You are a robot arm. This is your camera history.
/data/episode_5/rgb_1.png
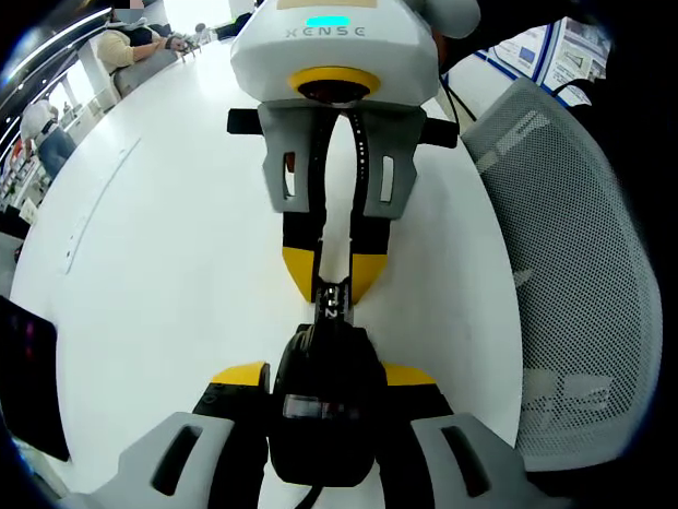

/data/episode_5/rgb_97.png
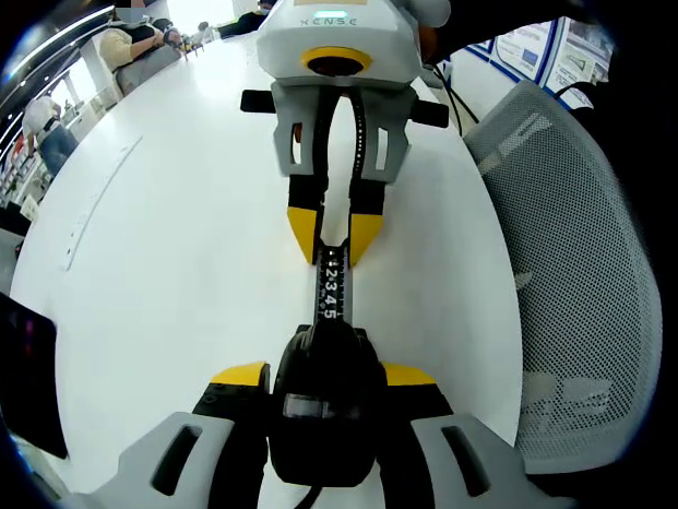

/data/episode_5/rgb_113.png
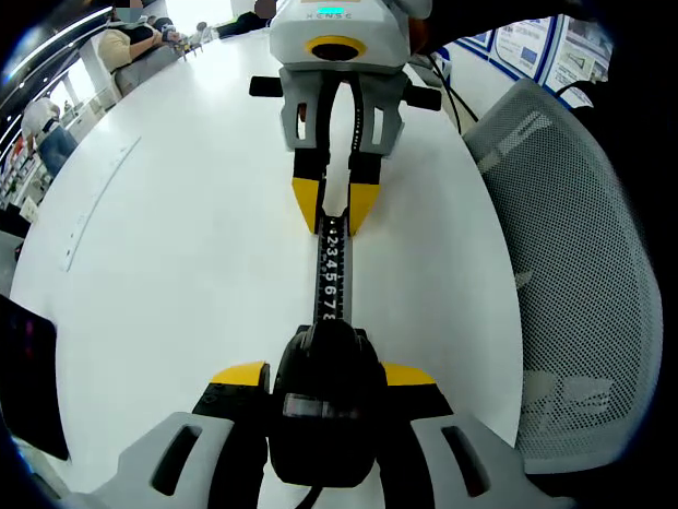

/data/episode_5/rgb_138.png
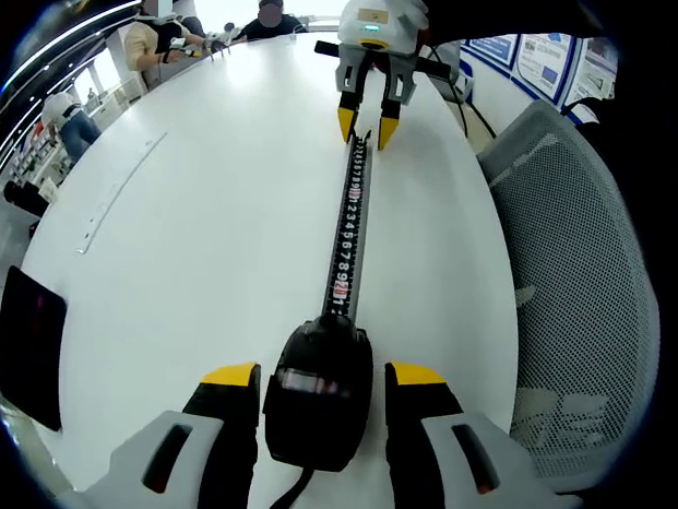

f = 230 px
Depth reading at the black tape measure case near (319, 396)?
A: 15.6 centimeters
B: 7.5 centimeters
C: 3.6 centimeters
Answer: B: 7.5 centimeters
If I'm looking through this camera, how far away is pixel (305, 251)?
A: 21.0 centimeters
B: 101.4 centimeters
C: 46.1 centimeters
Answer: A: 21.0 centimeters
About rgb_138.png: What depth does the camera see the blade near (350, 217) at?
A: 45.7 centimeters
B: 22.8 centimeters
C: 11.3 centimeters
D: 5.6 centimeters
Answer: B: 22.8 centimeters
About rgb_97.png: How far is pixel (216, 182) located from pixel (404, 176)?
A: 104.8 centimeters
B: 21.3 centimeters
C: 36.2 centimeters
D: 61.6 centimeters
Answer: B: 21.3 centimeters
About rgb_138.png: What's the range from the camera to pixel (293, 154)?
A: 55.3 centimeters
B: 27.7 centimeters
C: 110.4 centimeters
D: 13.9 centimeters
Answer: B: 27.7 centimeters
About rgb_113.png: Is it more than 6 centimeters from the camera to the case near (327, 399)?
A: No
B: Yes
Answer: B: Yes
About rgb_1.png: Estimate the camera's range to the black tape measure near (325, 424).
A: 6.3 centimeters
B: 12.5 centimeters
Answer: A: 6.3 centimeters
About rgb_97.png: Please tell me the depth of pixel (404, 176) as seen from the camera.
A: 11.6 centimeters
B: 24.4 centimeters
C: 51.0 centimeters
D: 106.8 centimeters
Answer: B: 24.4 centimeters
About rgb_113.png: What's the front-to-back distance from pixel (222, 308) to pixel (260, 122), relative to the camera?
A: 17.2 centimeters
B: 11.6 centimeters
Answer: B: 11.6 centimeters
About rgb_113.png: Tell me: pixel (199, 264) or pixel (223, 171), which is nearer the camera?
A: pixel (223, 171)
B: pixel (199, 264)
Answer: B: pixel (199, 264)
